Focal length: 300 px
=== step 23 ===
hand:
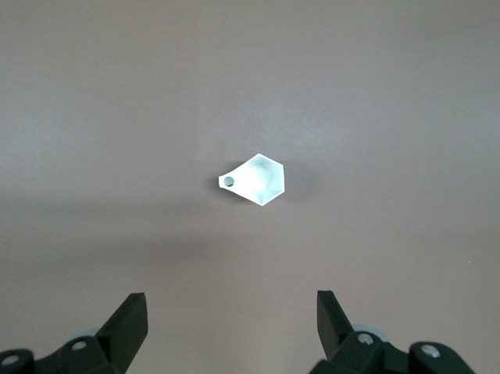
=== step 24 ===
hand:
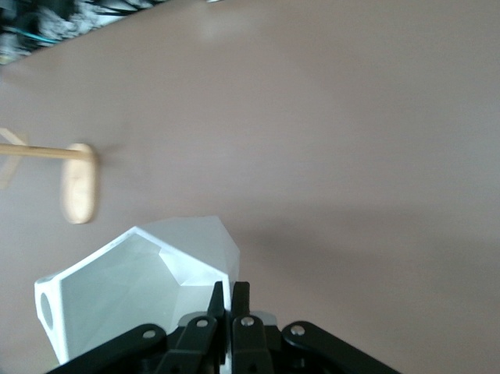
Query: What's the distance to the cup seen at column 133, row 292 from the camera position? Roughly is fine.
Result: 193 millimetres
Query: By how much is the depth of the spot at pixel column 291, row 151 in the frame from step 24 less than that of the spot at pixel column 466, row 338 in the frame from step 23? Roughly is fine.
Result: 177 millimetres
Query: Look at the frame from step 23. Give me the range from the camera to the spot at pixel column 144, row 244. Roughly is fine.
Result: 599 millimetres
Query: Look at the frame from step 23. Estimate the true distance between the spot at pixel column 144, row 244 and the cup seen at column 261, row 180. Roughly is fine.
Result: 267 millimetres
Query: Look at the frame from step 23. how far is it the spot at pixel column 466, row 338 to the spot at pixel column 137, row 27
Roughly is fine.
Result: 930 millimetres
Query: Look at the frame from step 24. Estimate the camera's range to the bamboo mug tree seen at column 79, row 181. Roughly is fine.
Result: 813 millimetres
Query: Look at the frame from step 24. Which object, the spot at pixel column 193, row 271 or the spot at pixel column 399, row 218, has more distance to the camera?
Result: the spot at pixel column 399, row 218
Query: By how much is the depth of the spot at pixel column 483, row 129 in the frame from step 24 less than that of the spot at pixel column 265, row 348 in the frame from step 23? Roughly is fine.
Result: 297 millimetres
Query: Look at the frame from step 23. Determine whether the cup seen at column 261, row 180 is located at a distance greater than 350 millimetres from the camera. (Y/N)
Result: Y
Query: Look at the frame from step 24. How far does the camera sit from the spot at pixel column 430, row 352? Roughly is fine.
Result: 372 millimetres
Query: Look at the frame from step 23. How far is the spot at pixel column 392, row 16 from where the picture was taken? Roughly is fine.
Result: 574 millimetres
